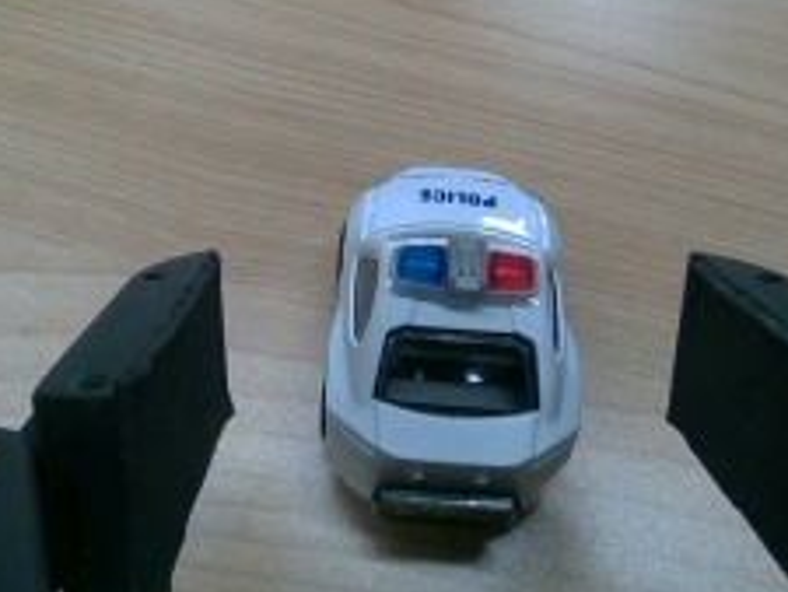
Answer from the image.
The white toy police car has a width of 4 centimeters.
